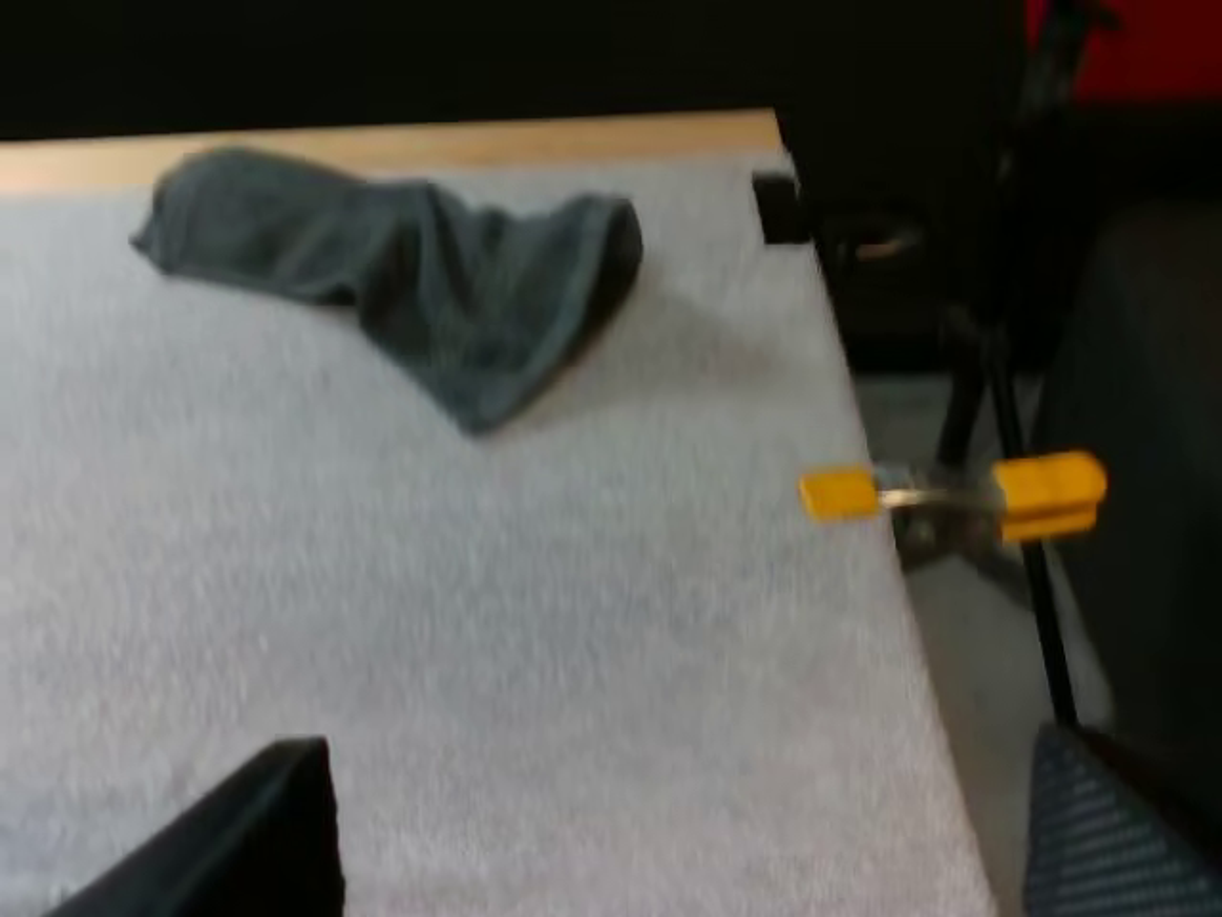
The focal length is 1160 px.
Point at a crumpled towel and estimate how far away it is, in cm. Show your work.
Pixel: (422, 258)
Opposite edges: (152, 264), (603, 322)
Span in pixels = √((603 - 152)² + (322 - 264)²) = 455 px
Actual span ≈ 24.7 cm
Depth = focal length · actual span / span in pixels = 1160 · 24.7 / 455 = 63.0 cm
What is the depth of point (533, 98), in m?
1.140
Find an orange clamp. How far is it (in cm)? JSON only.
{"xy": [955, 490], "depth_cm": 54.3}
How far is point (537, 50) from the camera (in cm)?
111.6
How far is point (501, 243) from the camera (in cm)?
59.9
